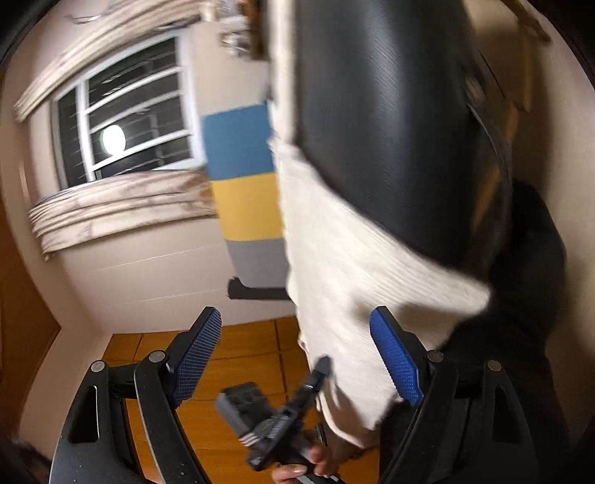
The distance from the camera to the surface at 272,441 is 17.6 cm.
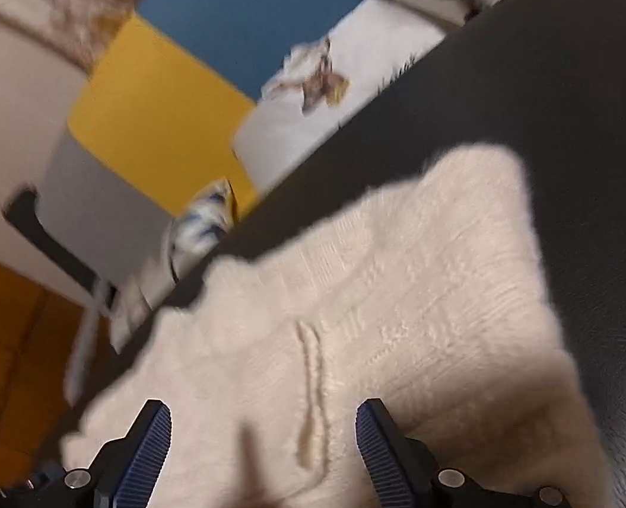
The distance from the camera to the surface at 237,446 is 15.2 cm.
